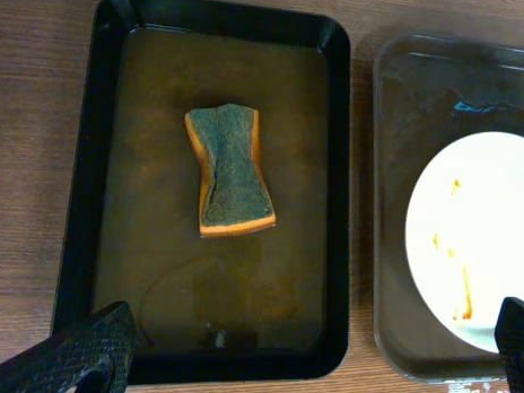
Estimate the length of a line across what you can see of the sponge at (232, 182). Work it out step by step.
Real span ≈ 9.7 cm
Edge pixels: (222, 105), (239, 234)
Span in the image = sqrt((239 - 222)^2 + (234 - 105)^2) = 130 px
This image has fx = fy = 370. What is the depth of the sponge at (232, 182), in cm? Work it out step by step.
Distance from the camera = focal length * real span / span in the image = 370 * 9.7 / 130 = 27.6 cm
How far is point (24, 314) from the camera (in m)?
0.252
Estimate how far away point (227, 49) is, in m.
0.311
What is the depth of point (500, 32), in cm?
37.5
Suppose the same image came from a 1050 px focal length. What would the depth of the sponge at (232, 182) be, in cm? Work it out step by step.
Distance from the camera = focal length * real span / span in the image = 1050 * 9.7 / 130 = 78.3 cm
